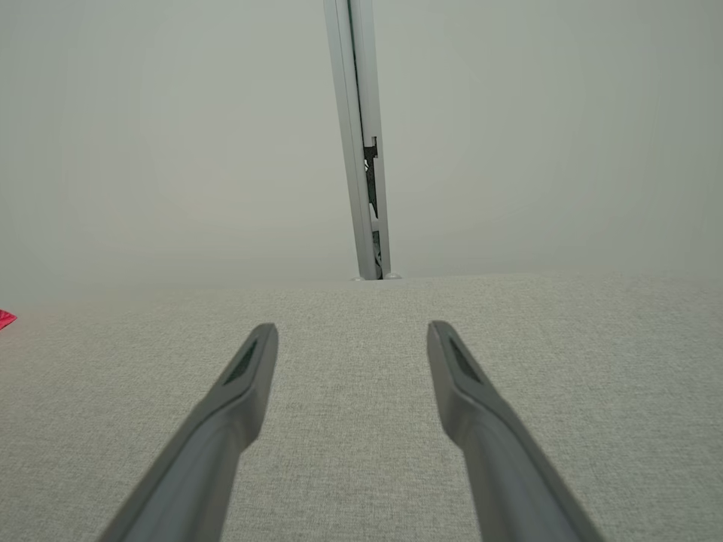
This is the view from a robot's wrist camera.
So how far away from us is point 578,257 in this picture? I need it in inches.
28.6 inches
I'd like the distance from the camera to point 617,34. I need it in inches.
22.1 inches
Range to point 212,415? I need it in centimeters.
7.4 centimeters
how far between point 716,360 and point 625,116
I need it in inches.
19.1 inches
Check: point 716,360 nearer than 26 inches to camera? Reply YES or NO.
YES
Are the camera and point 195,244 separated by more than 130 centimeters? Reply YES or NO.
NO
